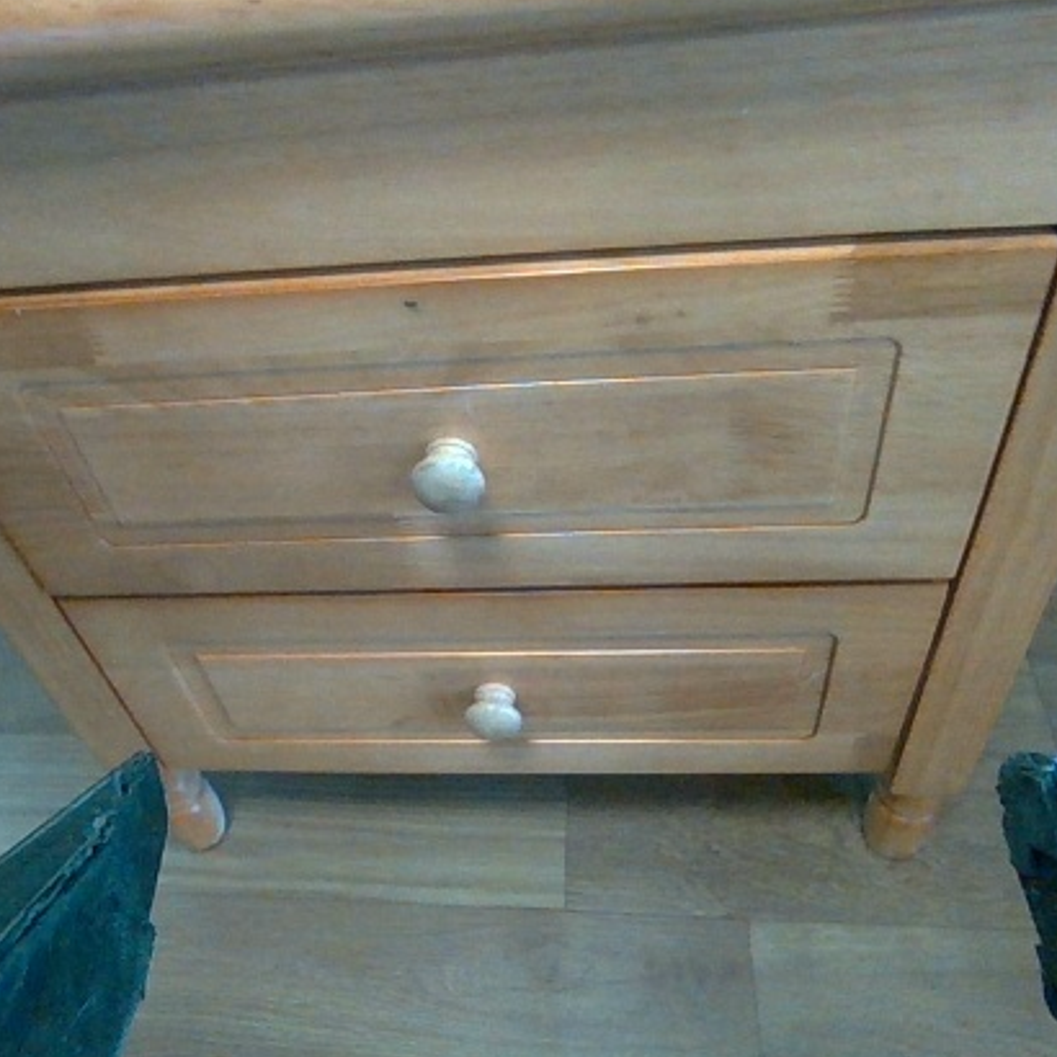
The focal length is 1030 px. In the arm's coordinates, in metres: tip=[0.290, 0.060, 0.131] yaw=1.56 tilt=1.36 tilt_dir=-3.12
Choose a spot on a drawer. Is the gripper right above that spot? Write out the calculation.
Drawer: pixel (457, 449)
Going straight down, the gripper lands: below the picture
Error right in the picture ~ -0.034 m
Error up in the picture ~ 0.224 m
Picture right, in the arm's axes = (cos(yaw), sin(yaw)) = (cos(1.56), sin(1.56)) = (0.011, 1.000)
Picture up, in the arm's axes = (-sin(yaw), cos(yaw)) = (-1.000, 0.011)
Move = error right * picture right + error up * picture up = -0.034 * (0.011, 1.000) + 0.224 * (-1.000, 0.011) = (-0.224, -0.032) m
Goal = tip + move = (0.290, 0.060) + (-0.224, -0.032) = (0.066, 0.028) m
Distance to move = sqrt((-0.224)**2 + (-0.032)**2) = 0.226 m
Lined up (within 0.02 m)? 0.226 >= 0.02, so no
